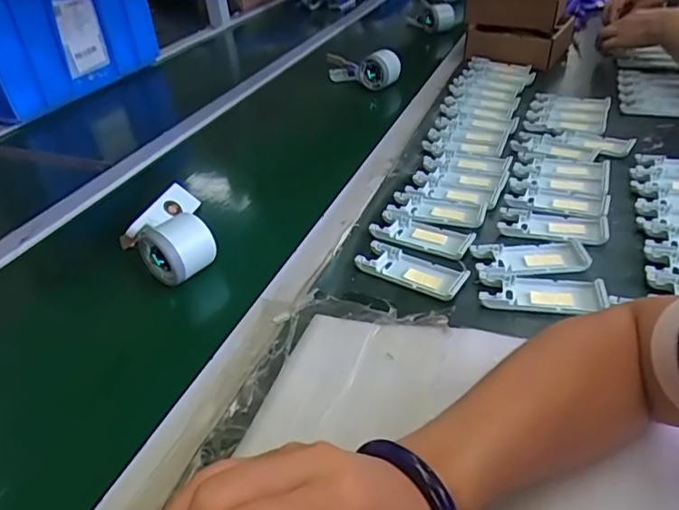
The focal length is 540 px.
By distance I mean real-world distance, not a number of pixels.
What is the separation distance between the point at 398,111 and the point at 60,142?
2.118ft

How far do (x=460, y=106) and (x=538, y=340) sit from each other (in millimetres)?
543

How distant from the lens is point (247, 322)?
46.7 cm

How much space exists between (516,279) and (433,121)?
357 mm

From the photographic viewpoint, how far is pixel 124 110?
1144 mm

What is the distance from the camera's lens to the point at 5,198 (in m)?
0.980

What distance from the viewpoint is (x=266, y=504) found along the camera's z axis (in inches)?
7.60

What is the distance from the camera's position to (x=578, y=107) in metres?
0.764

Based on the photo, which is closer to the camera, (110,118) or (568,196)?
(568,196)

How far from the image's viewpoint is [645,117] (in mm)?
739

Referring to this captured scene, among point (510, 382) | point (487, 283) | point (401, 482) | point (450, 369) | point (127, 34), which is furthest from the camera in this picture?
point (127, 34)

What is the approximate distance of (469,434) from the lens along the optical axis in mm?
283

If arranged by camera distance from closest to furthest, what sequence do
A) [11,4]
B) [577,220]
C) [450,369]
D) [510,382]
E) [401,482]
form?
[401,482] < [510,382] < [450,369] < [577,220] < [11,4]

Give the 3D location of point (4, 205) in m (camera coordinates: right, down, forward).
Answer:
(-0.612, -0.090, 0.979)

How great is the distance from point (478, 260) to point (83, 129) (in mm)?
876

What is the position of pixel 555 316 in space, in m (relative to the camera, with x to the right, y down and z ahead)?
(0.185, 0.053, 0.462)

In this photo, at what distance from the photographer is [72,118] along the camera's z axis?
41.00 inches

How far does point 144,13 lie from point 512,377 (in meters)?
1.112

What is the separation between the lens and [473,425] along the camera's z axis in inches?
11.43

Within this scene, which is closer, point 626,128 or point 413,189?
point 413,189

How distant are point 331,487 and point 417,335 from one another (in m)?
0.250

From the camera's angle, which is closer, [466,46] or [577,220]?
[577,220]

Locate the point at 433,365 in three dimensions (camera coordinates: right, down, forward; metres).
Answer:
(0.071, 0.083, 0.406)
